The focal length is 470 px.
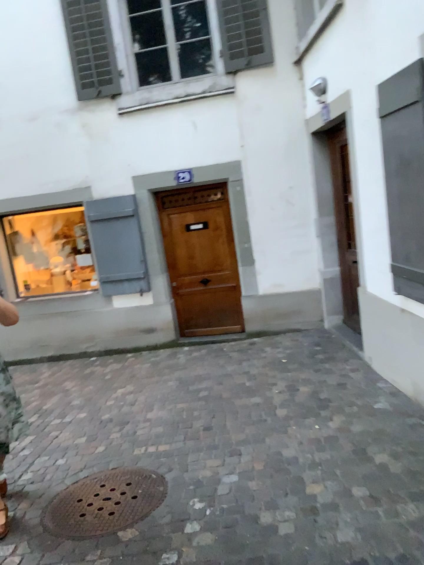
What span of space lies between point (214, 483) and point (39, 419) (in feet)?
7.28

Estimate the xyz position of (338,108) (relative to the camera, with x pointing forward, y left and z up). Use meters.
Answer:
(4.20, -1.13, 1.50)

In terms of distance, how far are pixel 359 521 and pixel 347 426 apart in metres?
1.00

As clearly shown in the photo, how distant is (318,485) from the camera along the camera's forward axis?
254cm

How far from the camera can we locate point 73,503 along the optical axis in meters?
2.79

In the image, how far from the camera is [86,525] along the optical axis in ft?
8.41

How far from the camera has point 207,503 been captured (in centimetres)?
256

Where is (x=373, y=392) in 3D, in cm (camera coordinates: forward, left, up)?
(362, -124, -89)

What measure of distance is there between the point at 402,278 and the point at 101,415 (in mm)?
2709

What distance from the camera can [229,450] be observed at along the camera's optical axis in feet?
10.2

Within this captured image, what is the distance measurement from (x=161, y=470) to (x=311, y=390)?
4.78ft

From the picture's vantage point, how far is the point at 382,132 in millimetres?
3256

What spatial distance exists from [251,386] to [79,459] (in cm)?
158

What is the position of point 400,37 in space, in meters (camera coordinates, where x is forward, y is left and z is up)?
(2.88, -1.15, 1.45)

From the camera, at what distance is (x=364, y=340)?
4.34 meters

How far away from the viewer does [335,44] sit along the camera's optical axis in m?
4.08

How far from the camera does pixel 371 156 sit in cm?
352

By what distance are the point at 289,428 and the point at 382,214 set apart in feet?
5.57
